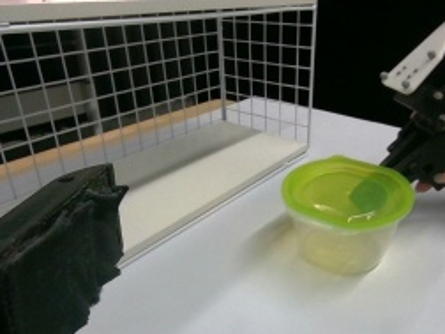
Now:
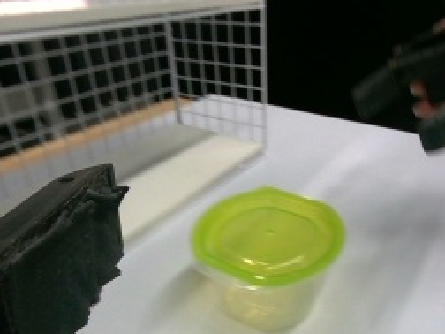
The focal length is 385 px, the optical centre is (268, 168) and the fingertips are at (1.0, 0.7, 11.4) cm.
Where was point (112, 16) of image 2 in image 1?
[164, 10]
